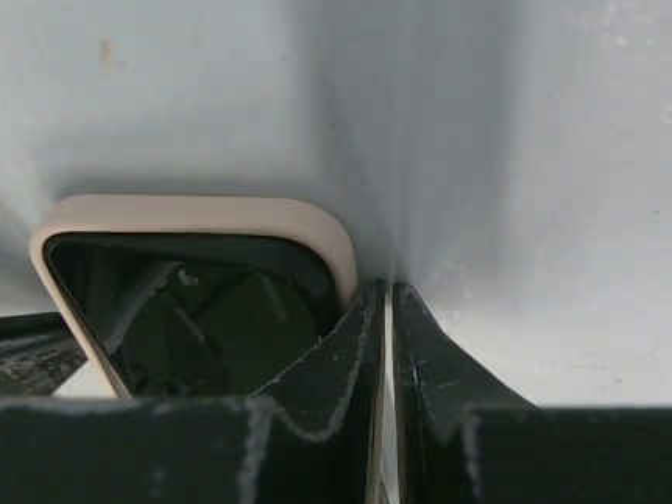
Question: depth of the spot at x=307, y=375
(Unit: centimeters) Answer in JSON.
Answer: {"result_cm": 9.1}

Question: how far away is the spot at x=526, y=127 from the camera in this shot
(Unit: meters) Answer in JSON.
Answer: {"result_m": 0.115}

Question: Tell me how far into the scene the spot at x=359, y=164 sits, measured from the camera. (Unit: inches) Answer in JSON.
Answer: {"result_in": 5.1}

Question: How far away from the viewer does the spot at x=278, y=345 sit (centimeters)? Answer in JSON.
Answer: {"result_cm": 14.9}

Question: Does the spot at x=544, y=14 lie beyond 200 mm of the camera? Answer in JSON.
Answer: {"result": false}

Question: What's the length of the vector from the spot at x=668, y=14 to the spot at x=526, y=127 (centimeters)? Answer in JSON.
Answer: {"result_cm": 3.1}

